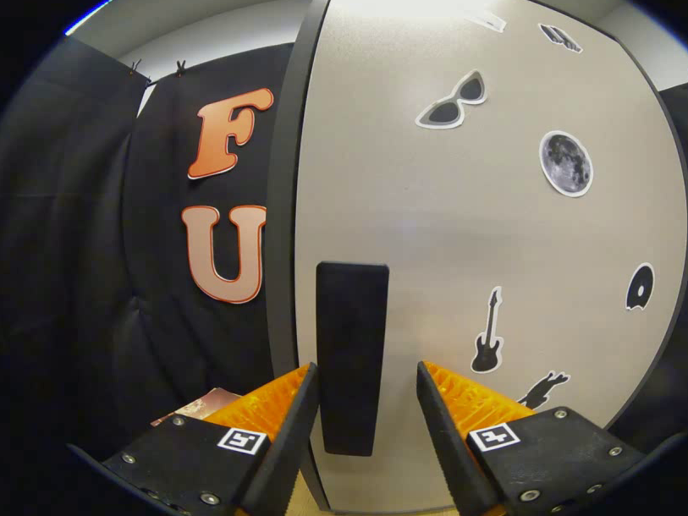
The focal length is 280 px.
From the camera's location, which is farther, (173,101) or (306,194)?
(173,101)

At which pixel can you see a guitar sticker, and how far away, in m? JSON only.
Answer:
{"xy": [487, 333], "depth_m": 0.142}

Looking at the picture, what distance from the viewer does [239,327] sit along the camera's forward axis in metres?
0.760

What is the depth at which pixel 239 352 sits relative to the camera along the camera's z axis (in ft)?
2.532

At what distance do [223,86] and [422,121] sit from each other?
3.125 ft

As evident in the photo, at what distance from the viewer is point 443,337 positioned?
0.474ft

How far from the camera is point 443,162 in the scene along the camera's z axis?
0.446ft

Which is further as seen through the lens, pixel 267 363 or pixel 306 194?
pixel 267 363

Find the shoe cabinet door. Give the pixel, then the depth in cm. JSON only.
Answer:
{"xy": [489, 223], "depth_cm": 13.6}

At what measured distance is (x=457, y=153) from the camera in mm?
134

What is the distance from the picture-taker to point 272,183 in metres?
0.149

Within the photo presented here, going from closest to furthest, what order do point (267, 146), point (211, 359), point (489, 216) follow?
point (489, 216) < point (267, 146) < point (211, 359)

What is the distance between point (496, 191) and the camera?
5.26 inches

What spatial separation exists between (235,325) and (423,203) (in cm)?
76.7

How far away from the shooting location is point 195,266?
0.761 m

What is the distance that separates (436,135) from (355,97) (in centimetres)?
5.4

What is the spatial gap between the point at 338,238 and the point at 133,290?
954 mm

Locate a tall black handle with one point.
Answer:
(351, 356)

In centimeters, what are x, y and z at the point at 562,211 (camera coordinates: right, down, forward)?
(13.2, -3.2, 12.8)

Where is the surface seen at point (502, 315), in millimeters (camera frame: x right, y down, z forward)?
(92, 40, 140)

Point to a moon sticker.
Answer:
[566, 162]

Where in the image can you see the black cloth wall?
[74,257]
